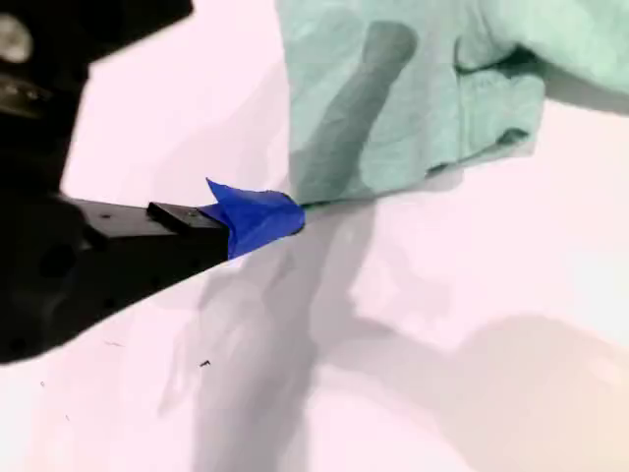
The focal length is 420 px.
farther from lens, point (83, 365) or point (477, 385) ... Point (83, 365).
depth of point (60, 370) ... 0.22 m.
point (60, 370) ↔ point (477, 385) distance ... 0.21 m.
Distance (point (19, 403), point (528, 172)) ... 0.28 m.
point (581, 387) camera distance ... 0.09 m.
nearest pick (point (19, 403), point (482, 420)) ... Point (482, 420).
